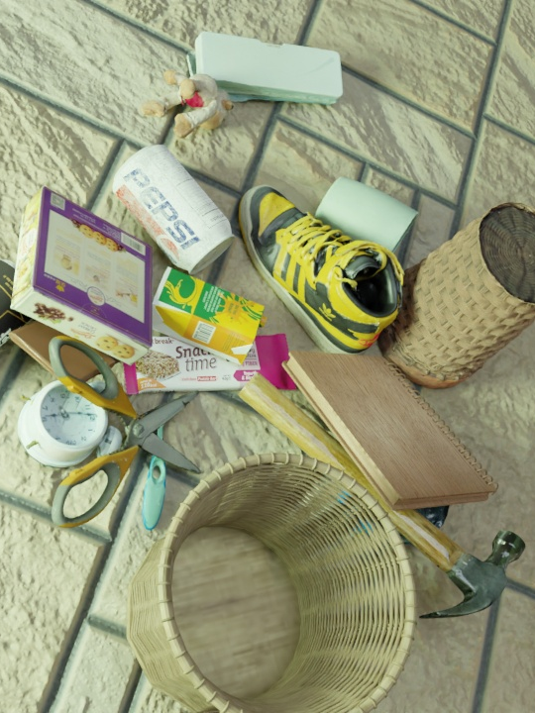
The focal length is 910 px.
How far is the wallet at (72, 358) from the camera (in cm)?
92.3
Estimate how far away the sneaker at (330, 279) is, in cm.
103.3
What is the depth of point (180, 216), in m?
0.977
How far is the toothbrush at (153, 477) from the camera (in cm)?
93.3
